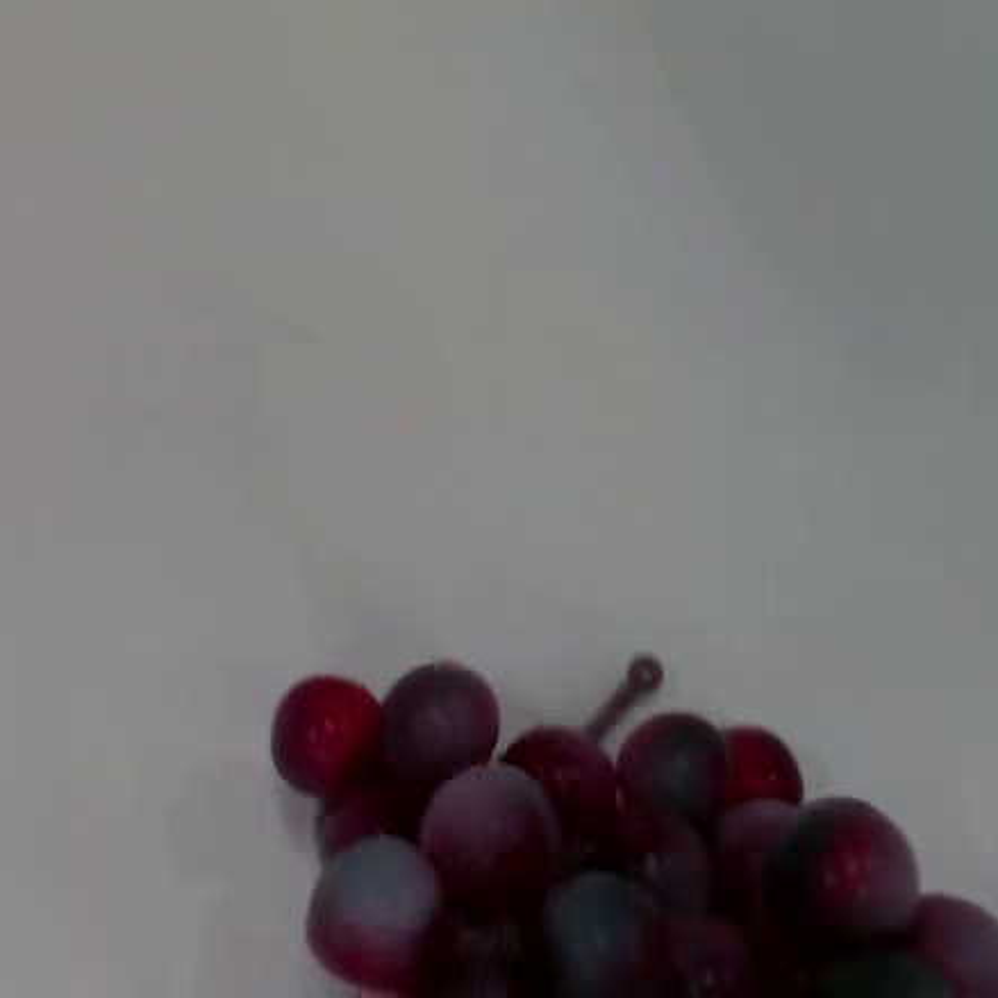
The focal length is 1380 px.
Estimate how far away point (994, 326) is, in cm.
29.7
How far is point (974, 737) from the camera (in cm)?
25.4
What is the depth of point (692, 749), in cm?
21.7
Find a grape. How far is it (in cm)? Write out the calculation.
Position in the image: (328, 719)
Edge pixels: (326, 676), (326, 794)
Apparent size = 794 - 676 = 118 px
True size ≈ 1.8 cm
Depth = focal length · true size / apparent size = 1380 · 1.8 / 118 = 21.1 cm
